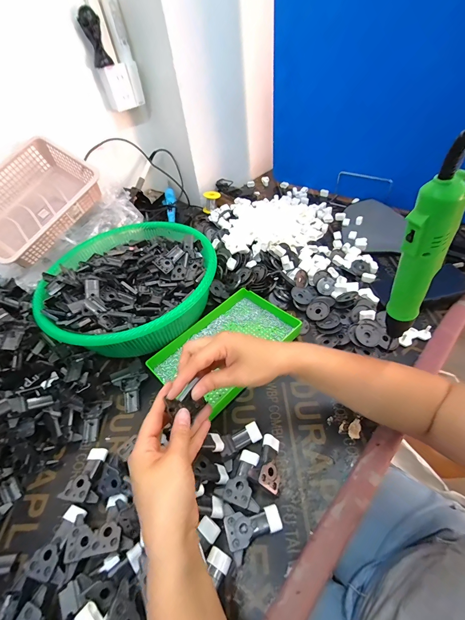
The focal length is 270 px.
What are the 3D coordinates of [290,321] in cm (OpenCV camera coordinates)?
(10.8, 2.2, 50.3)

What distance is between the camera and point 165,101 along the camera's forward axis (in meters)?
0.740

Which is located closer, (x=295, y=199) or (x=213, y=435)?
(x=213, y=435)

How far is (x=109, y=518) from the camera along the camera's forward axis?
0.327 meters

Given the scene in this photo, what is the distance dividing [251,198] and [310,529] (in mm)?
774

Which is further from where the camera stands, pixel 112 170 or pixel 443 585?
pixel 112 170

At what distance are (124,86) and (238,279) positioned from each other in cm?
59.9

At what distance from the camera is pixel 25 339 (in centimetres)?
44.4

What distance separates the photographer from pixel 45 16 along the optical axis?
1.920 feet

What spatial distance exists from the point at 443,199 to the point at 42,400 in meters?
0.562

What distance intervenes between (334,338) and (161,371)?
313 millimetres

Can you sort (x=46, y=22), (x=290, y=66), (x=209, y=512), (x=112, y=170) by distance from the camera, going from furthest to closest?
(x=112, y=170), (x=290, y=66), (x=46, y=22), (x=209, y=512)

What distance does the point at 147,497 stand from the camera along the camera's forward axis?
0.234 meters

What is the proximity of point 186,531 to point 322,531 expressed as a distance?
18.1 centimetres

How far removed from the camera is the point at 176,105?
0.706 metres

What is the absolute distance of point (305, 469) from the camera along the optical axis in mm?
366

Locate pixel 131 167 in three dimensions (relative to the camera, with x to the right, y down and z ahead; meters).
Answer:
(-0.298, -0.422, 0.799)

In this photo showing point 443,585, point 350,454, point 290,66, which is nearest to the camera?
point 443,585

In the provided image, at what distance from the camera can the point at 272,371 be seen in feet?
0.968

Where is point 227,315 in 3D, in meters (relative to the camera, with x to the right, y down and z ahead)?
(-0.009, 0.010, 0.546)

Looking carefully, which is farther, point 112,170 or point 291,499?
point 112,170

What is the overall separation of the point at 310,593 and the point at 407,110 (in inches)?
29.14

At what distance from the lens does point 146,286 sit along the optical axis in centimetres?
50.5
